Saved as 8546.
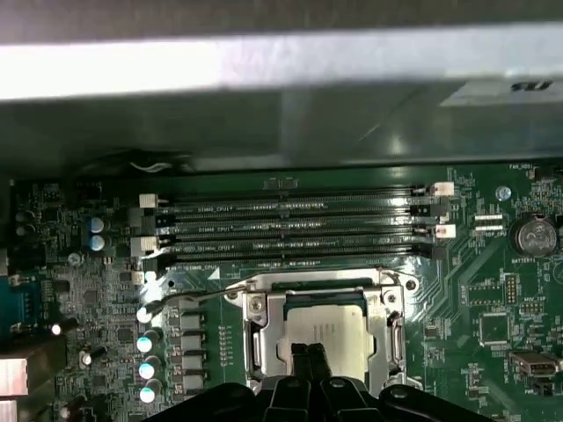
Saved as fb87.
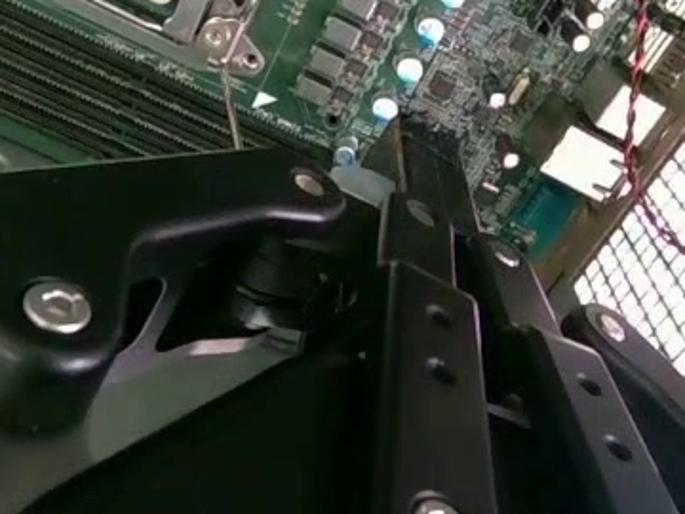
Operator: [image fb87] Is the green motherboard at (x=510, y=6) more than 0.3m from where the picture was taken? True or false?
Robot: False.
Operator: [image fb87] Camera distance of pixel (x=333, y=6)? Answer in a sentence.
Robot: The depth is 0.225m.
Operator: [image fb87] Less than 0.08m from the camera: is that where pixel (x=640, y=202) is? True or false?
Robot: False.
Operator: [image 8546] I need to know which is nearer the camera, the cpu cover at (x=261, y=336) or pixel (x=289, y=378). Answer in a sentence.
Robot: It's pixel (x=289, y=378).
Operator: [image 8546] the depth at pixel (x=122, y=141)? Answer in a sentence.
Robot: The camera is 0.117m from pixel (x=122, y=141).
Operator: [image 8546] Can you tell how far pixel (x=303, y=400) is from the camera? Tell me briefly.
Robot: Roughly 0.099m.
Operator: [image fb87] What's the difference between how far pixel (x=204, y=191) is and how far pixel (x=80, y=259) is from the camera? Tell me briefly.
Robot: 0.020m farther.
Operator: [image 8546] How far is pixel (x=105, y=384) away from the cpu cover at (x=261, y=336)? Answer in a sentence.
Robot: It comes to 0.088m.
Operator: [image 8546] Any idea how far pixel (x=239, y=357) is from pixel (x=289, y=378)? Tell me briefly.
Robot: Best guess: 0.076m.
